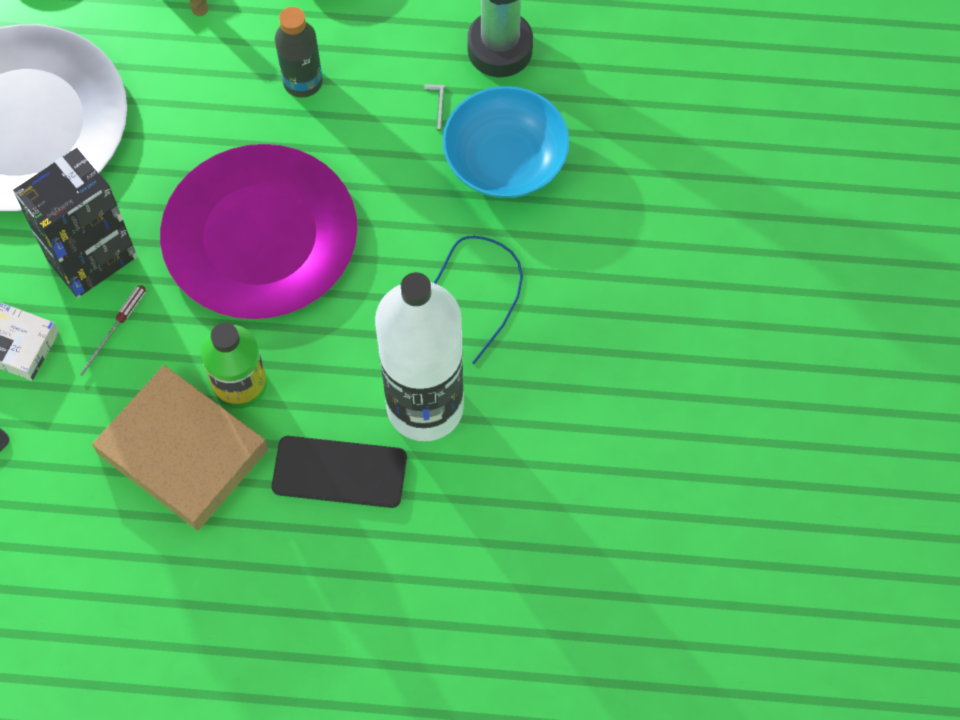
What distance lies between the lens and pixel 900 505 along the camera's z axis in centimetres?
197.8

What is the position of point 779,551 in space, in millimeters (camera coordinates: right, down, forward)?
(330, 211, 1957)

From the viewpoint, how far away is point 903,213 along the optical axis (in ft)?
6.971

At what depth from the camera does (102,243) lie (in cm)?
202.5

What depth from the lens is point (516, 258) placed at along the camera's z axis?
209.8 centimetres

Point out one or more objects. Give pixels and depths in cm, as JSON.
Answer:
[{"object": "bottle", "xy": [234, 365], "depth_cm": 193.3}, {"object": "phone", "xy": [339, 471], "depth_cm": 198.6}]

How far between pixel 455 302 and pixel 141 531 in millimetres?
455

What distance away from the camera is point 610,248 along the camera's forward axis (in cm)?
210.6

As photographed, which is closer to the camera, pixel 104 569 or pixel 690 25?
pixel 104 569

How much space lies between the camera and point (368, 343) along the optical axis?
2058mm

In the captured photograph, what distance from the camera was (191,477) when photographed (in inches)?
77.02

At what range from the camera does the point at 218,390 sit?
199.0 centimetres

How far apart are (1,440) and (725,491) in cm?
81.6

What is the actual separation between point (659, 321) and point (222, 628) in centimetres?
61.0

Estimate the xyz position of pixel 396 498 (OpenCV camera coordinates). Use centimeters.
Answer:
(-9.3, 15.4, 197.3)

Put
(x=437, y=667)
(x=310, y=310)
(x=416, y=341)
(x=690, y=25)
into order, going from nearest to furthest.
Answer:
1. (x=416, y=341)
2. (x=437, y=667)
3. (x=310, y=310)
4. (x=690, y=25)

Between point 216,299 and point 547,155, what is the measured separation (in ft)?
1.423

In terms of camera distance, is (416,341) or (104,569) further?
(104,569)
